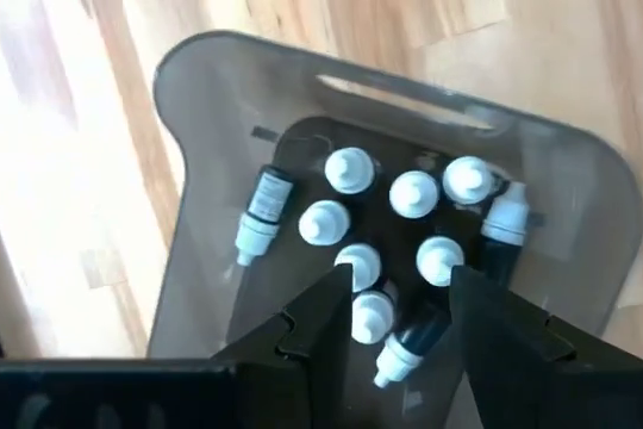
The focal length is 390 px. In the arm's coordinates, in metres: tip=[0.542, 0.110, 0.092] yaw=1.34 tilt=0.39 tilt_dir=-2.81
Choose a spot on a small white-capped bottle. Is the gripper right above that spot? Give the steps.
Small white-capped bottle: at (324, 221)
Going straight down, the gripper lands at: (420, 268)
Offset right in the picture ~ -0.035 m
Offset up in the picture ~ 0.017 m
Picture right, in the arm's axes = (cos(yaw), sin(yaw)) = (cos(1.34), sin(1.34)) = (0.229, 0.973)
Picture up, in the arm's axes = (-sin(yaw), cos(yaw)) = (-0.973, 0.229)
Move = offset right * picture right + offset up * picture up = -0.035 * (0.229, 0.973) + 0.017 * (-0.973, 0.229) = (-0.025, -0.030) m
Target = tip + move = (0.542, 0.110) + (-0.025, -0.030) = (0.517, 0.080) m
Length of the move = sqrt((-0.025)**2 + (-0.030)**2) = 0.039 m
Lined up (within 0.02 m)? 0.039 >= 0.02, so no
